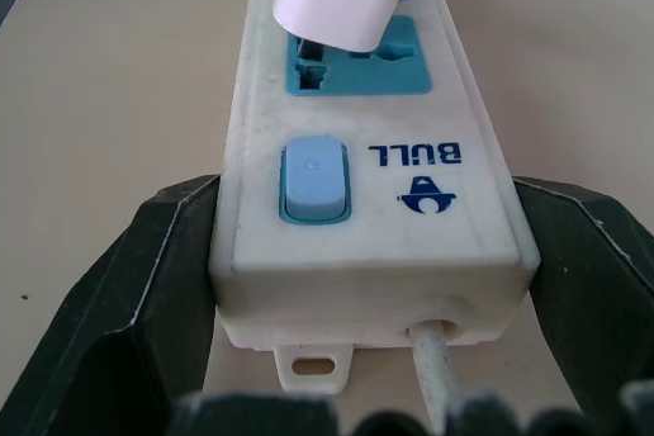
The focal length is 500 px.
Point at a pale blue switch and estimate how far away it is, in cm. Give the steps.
Location: (313, 159)
Edge pixels: (284, 179), (345, 179)
Apparent span = 345 - 284 = 61 px
Real span ≈ 1.0 cm
Distance = focal length * real span / apparent span = 500 * 1.0 / 61 = 8.2 cm
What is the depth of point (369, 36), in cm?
10.1
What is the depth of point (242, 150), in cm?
9.5
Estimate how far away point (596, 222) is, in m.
0.070
